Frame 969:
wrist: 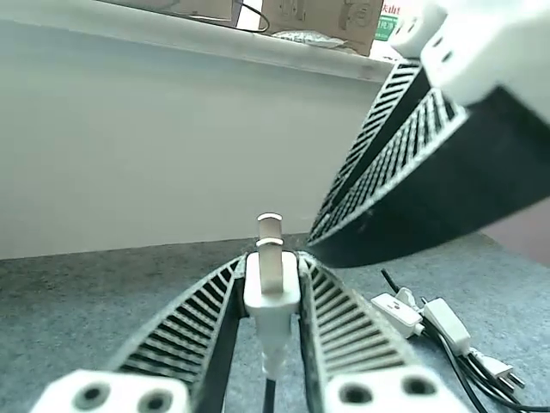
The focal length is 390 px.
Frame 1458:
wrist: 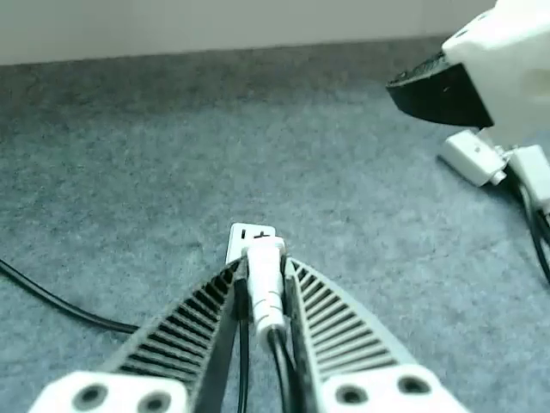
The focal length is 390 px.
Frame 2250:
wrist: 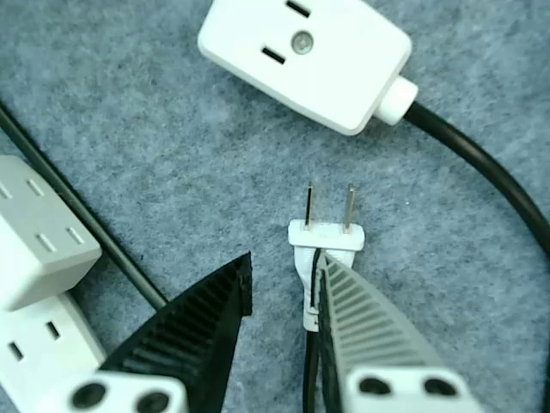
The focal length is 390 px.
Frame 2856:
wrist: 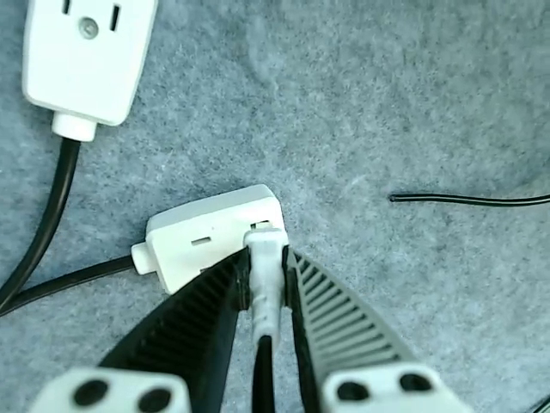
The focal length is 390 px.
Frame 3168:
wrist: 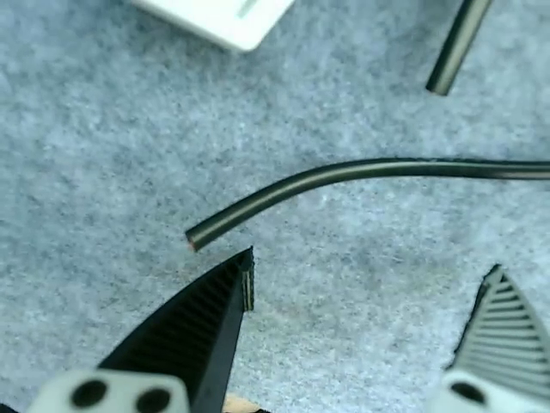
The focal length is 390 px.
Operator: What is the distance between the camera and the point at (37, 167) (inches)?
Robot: 4.3 inches
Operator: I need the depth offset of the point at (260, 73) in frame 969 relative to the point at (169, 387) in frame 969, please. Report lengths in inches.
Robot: 16.4 inches
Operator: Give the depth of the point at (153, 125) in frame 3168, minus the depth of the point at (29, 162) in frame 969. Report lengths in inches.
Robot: -11.8 inches
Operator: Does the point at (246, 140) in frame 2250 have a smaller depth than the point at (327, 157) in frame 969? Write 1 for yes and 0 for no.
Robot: 1
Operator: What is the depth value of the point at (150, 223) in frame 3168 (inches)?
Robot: 4.8 inches
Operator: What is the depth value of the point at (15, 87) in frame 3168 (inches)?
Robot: 3.7 inches
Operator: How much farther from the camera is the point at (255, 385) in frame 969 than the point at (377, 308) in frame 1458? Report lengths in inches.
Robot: 1.9 inches
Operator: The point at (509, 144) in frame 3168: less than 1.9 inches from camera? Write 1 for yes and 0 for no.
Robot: 0
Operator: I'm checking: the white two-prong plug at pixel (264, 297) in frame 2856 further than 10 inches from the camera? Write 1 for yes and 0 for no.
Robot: 0
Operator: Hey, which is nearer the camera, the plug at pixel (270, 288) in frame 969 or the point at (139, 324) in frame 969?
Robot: the plug at pixel (270, 288) in frame 969
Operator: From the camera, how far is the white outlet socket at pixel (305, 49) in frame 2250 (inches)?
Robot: 4.7 inches
